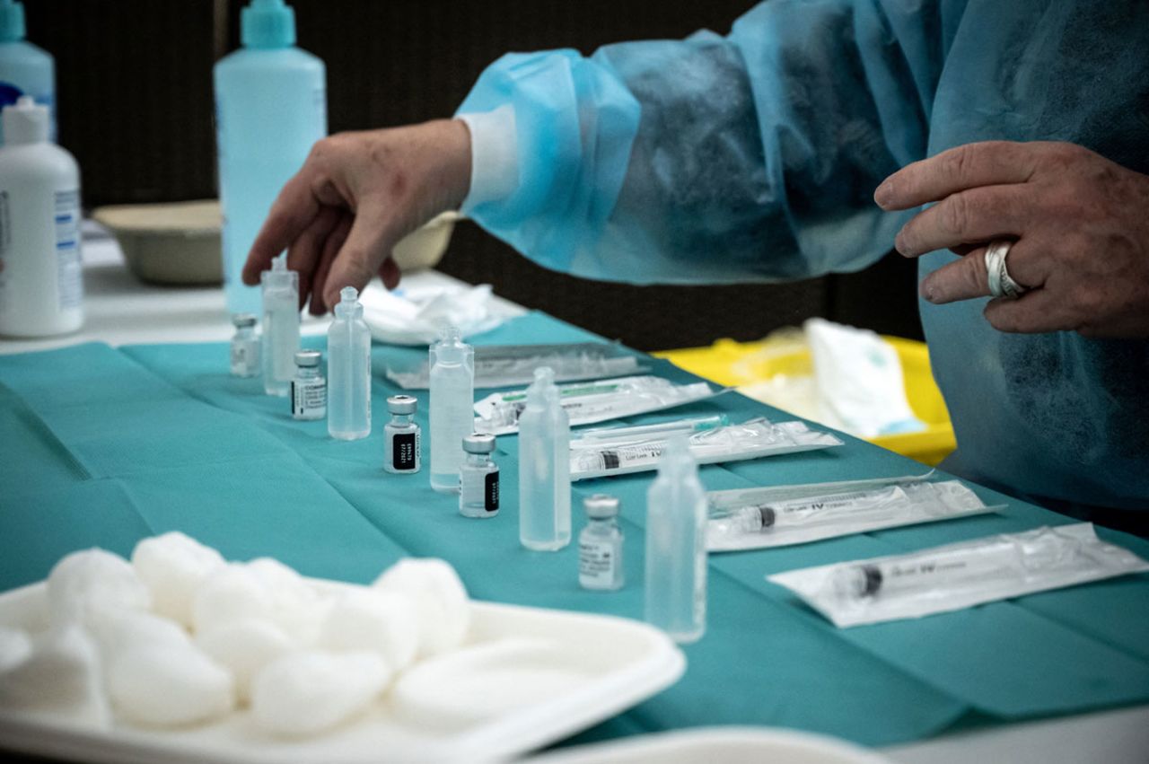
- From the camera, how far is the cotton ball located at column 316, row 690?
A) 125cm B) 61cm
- B
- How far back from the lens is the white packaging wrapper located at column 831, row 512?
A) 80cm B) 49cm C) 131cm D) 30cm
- A
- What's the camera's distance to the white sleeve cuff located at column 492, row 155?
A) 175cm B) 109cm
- B
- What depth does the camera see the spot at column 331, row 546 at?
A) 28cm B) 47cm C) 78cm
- C
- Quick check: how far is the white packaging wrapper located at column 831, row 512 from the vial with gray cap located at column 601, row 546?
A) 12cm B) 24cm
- A
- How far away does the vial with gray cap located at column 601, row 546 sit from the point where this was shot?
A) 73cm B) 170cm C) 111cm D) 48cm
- A
